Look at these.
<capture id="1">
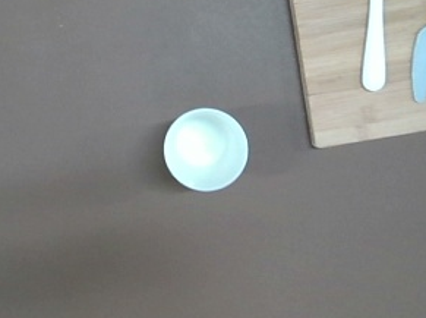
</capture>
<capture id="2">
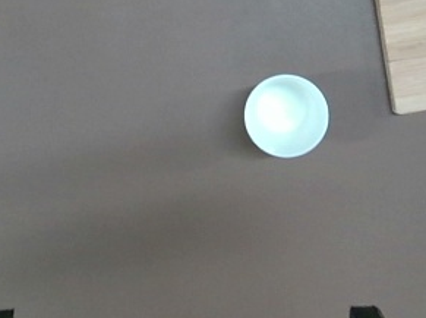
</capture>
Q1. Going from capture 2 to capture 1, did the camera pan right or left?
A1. right

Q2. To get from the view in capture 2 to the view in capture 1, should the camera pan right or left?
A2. right

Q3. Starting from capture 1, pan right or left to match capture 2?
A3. left

